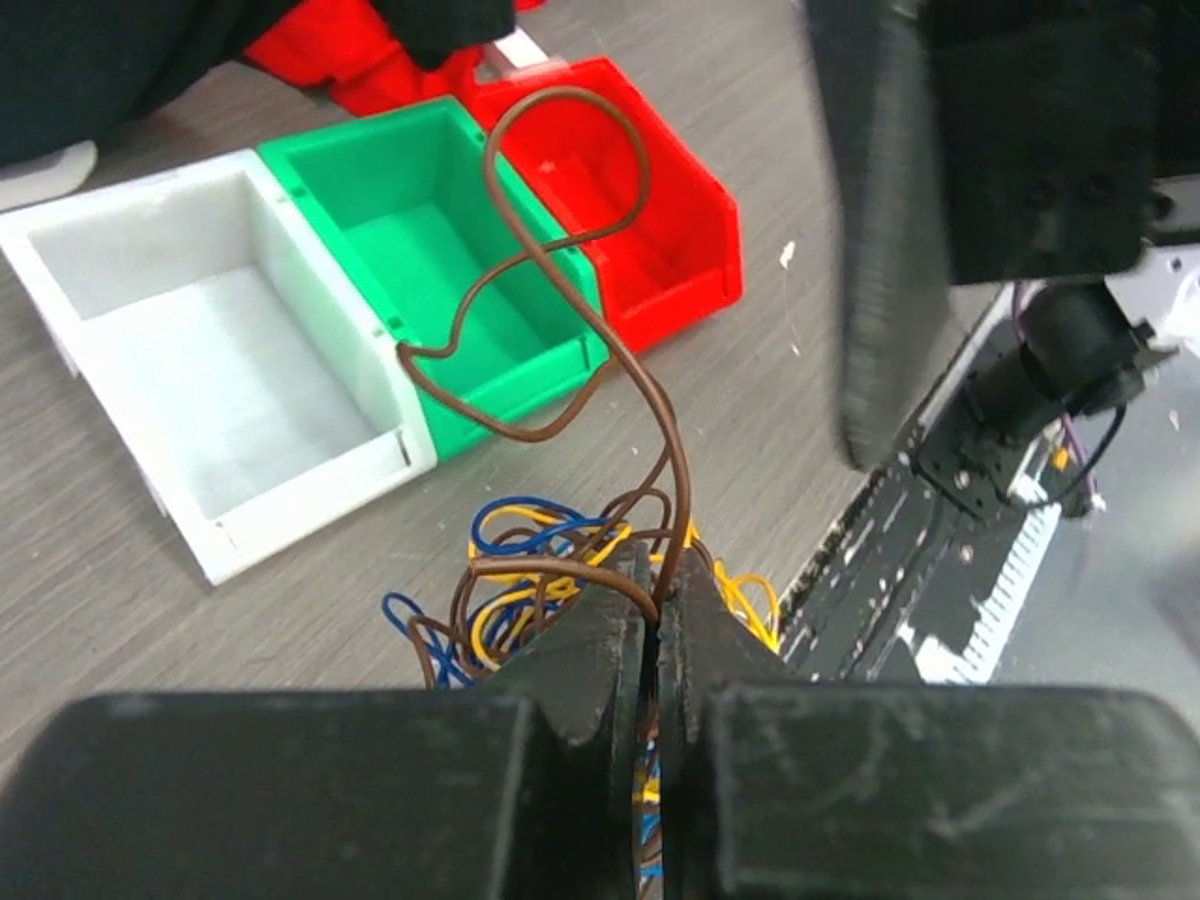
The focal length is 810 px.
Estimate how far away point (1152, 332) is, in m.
0.484
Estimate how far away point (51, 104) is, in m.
0.400
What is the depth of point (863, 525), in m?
0.540
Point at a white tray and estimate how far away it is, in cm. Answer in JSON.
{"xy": [222, 338], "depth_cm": 44.0}
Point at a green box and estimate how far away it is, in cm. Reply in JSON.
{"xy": [383, 177], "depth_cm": 47.8}
